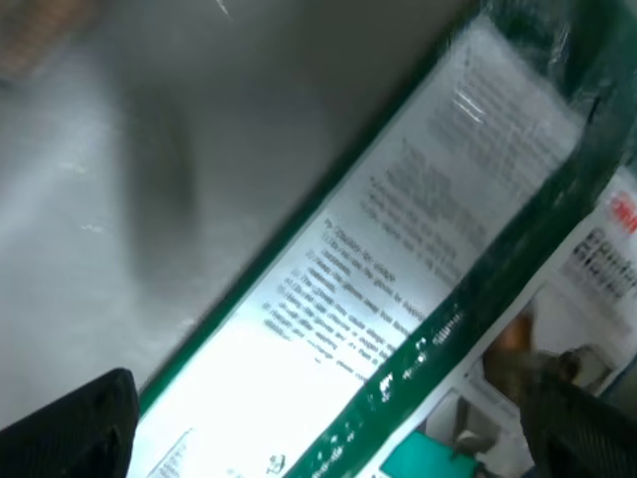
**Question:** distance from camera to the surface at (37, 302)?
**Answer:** 132 millimeters

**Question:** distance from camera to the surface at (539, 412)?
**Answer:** 87 millimeters

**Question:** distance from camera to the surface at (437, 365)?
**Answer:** 146 millimeters

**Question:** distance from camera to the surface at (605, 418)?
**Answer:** 69 millimeters

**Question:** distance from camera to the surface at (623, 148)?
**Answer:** 144 millimeters

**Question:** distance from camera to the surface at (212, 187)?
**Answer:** 132 millimeters

